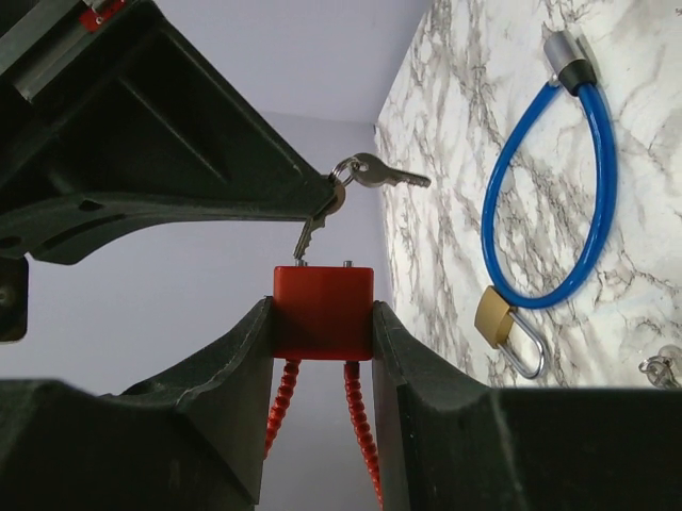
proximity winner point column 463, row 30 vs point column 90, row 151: Point column 90, row 151
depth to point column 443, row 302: 61 cm
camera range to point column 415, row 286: 71 cm
